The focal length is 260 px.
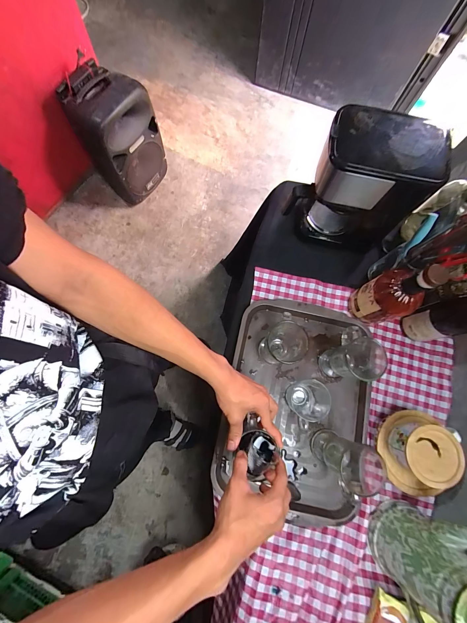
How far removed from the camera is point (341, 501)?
0.52m

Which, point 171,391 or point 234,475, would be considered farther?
point 171,391

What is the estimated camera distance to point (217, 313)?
131.8cm

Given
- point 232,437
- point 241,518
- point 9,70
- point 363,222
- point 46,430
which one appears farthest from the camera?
point 9,70

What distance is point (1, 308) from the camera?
200mm

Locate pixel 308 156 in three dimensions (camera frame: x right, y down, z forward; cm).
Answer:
(41.1, -84.5, 144.2)

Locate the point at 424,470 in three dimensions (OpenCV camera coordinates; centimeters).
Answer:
(32.6, 27.0, 45.1)

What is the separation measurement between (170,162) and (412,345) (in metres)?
1.43

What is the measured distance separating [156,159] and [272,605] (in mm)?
1533

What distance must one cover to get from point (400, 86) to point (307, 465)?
6.408 feet

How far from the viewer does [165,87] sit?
1.46 m

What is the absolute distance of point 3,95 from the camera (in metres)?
0.91

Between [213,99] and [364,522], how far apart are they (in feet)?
6.28

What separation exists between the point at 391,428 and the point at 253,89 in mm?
1808

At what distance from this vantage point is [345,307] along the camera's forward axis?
2.053 ft

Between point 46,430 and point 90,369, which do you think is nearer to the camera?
point 46,430

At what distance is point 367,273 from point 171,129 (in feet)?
4.59

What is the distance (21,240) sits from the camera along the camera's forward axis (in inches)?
8.48

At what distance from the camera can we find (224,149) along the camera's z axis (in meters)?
1.48

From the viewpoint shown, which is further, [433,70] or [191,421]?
[433,70]

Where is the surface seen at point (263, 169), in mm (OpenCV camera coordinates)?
(167, -790, 1468)

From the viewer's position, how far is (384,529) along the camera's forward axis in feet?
1.58

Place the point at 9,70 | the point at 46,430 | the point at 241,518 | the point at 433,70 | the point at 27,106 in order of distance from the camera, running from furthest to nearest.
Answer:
the point at 433,70
the point at 27,106
the point at 9,70
the point at 241,518
the point at 46,430
